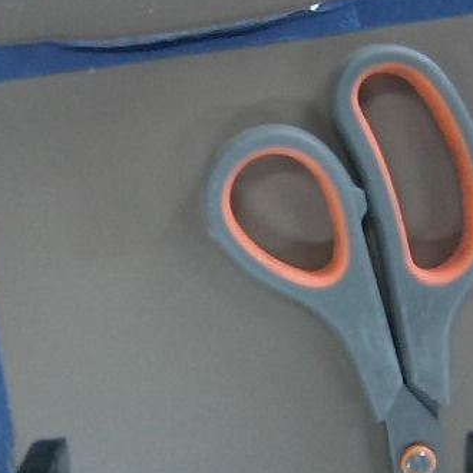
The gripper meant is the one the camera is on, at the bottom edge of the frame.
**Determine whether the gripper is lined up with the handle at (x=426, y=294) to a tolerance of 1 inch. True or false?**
false

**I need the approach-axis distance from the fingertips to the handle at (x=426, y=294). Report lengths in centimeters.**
About 3.3 centimeters along the axis.

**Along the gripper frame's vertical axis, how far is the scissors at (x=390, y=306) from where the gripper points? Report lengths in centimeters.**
Shift 2.8 centimeters up.

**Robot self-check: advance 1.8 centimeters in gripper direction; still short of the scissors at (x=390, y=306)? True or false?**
true

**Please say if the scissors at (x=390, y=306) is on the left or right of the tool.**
The answer is right.

